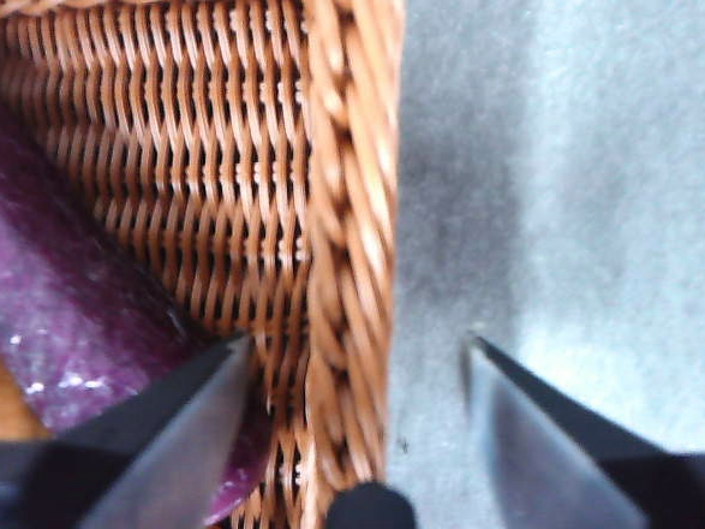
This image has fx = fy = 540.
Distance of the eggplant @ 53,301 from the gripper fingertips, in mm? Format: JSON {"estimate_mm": 71}
